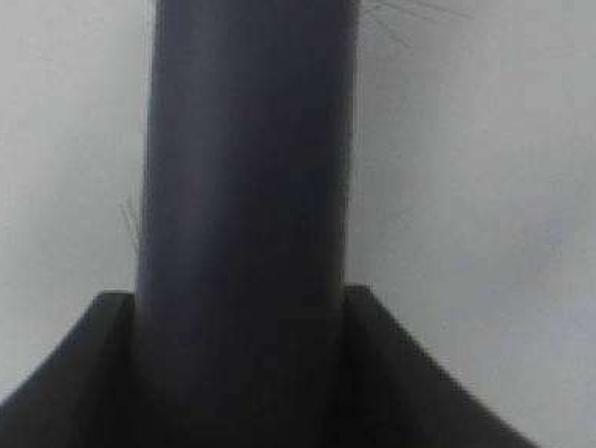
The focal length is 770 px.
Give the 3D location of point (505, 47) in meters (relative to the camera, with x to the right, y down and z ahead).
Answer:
(0.070, -0.060, 0.265)

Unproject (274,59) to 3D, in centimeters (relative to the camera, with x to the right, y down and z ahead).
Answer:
(-0.3, -2.0, 9.3)

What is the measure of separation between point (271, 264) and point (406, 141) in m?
0.173

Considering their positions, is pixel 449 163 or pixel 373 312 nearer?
pixel 373 312

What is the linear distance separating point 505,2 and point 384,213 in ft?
0.268

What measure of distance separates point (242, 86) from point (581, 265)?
219 mm

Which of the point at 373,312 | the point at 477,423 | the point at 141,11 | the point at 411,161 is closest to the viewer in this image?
the point at 477,423

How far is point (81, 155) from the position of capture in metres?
0.233

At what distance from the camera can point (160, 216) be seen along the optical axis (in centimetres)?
9.7

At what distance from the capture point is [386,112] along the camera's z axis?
25.7 centimetres

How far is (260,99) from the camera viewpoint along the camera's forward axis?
9.3 cm

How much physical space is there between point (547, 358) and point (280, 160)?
215 millimetres

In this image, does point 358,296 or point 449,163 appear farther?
point 449,163

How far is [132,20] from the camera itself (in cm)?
23.1

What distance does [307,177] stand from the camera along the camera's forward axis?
9.6 centimetres

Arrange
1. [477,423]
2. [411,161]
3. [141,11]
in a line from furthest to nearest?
1. [411,161]
2. [141,11]
3. [477,423]

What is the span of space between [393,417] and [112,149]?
0.166 m

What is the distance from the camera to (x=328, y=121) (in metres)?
0.098

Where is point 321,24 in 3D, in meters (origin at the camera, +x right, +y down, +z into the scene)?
(0.003, -0.025, 0.095)

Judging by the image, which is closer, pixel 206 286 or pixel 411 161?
pixel 206 286

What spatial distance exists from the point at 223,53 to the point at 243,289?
29 millimetres

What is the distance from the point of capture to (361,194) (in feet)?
0.848

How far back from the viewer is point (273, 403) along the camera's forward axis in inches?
3.80
